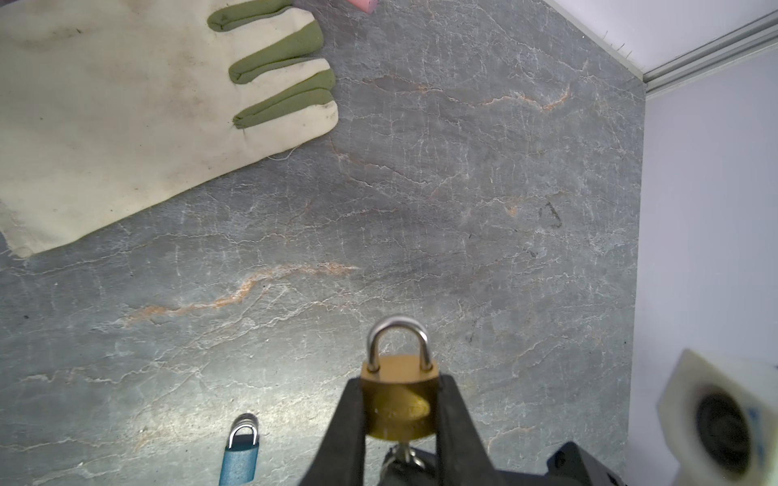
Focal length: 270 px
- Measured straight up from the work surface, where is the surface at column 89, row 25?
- around 2.6cm
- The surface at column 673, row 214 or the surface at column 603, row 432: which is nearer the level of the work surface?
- the surface at column 603, row 432
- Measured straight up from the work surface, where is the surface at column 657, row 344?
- around 2.3cm
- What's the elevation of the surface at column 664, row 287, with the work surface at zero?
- around 2.7cm
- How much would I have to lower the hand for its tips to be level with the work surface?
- around 17.4cm
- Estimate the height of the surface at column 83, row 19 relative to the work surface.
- around 2.7cm
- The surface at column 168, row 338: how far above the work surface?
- around 0.0cm
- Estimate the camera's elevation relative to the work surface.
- around 26.2cm
